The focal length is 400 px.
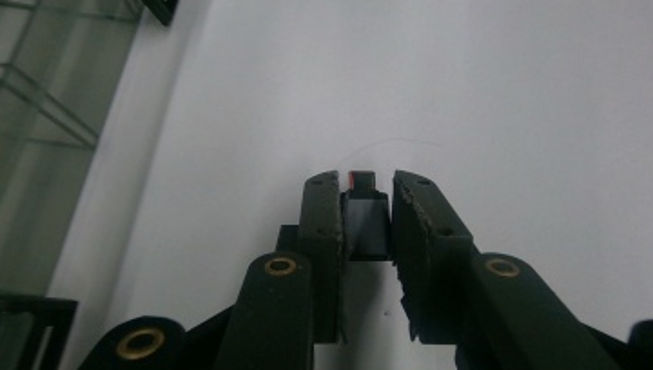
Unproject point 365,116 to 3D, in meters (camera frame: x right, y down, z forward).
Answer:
(0.013, -0.023, 0.134)

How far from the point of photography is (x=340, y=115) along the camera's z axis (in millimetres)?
133

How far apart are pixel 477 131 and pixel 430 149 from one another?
0.018m

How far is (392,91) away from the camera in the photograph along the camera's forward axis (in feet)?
0.448

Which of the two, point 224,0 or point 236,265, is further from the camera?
point 224,0

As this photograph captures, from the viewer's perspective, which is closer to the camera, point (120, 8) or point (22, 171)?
point (22, 171)

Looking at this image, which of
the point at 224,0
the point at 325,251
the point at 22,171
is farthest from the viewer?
the point at 224,0

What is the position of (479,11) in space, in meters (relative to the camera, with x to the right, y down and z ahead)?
(0.058, -0.066, 0.148)

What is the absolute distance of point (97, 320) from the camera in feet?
0.371

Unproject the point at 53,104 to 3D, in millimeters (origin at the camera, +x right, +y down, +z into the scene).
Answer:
(-70, -21, 101)

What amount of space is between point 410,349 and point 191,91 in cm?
10.8

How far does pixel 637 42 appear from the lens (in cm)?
14.7

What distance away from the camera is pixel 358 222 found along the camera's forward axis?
0.312 ft

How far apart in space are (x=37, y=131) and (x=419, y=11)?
128mm

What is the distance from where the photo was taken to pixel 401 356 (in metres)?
0.114

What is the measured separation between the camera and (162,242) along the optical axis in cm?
12.0

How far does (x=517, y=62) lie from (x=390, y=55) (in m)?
0.047

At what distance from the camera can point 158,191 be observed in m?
0.124

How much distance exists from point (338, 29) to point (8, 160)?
106mm

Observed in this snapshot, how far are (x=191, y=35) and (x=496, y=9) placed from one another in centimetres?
11.4

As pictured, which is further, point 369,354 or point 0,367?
point 369,354

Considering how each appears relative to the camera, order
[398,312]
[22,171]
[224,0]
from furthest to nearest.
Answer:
[224,0] > [398,312] > [22,171]

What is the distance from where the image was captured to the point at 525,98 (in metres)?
0.138
